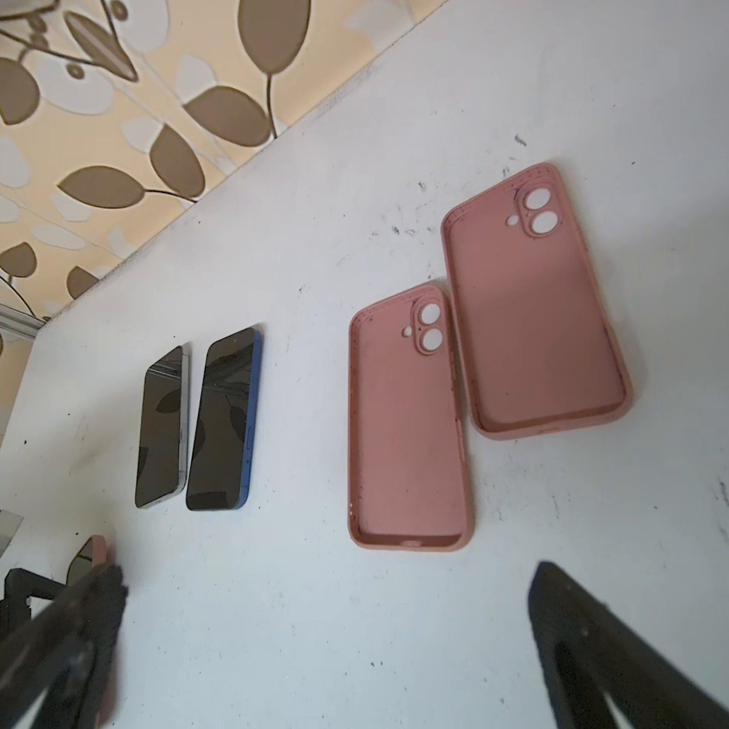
how far to the pink phone case near <408, 469> from the fingertips
[inches] Leave out the unit. 6.2
